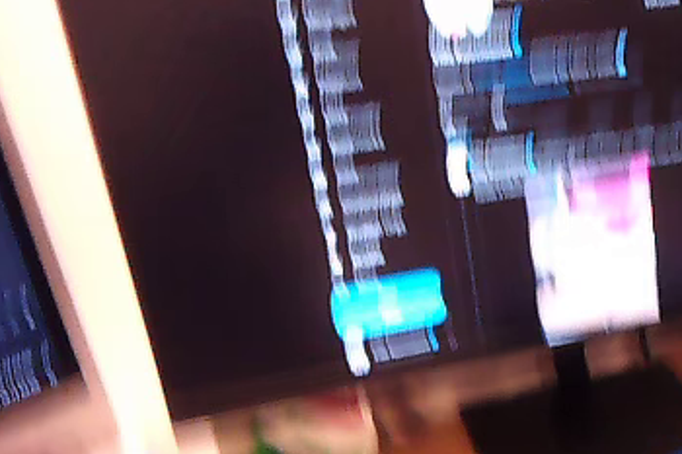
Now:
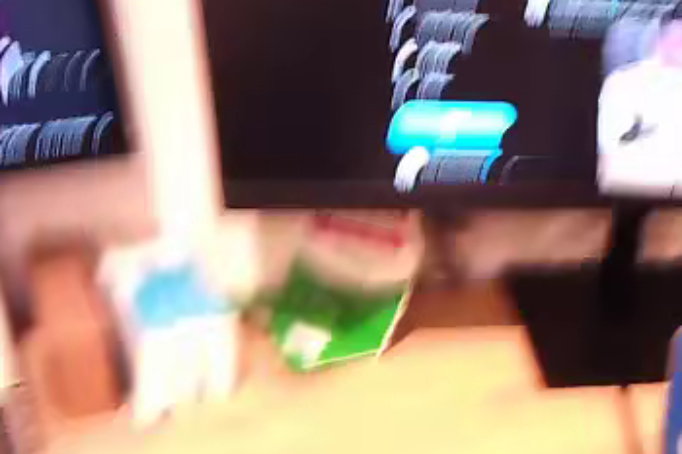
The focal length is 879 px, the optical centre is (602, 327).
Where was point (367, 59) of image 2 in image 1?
[301, 253]
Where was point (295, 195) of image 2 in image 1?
[246, 394]
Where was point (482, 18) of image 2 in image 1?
[405, 197]
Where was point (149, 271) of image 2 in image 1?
out of view
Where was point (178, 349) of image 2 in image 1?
out of view
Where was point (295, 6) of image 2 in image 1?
[222, 221]
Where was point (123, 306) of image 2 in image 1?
out of view
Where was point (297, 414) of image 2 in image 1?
out of view
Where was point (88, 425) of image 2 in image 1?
out of view
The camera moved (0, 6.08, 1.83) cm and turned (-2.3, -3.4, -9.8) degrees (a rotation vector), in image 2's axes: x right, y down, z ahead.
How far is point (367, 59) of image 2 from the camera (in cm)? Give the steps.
Same point in image 1: (301, 253)
Lens distortion: small
Corrected for the turn = (301, 253) rotated by (2.3, 3.4, 9.8) degrees = (376, 174)
Parallax in y = 174 - 59 = 115 px
Pixels from centre = 174 - 327 = -153 px
Depth = (focal length * move down - pixels from centre * move ahead) / parallax = (879 * 6.08 - (-153) * 1.83) / 115 = (5344.32 - (-279.99)) / 115 = 5624.31 / 115 = 48.9 cm
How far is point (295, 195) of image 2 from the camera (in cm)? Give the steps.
Same point in image 1: (246, 394)
Lens distortion: small
Corrected for the turn = (246, 394) rotated by (2.3, 3.4, 9.8) degrees = (302, 302)
Parallax in y = 302 - 195 = 107 px
Pixels from centre = 302 - 327 = -25 px
Depth = (focal length * move down - pixels from centre * move ahead) / parallax = (879 * 6.08 - (-25) * 1.83) / 107 = (5344.32 - (-45.75)) / 107 = 5390.07 / 107 = 50.4 cm
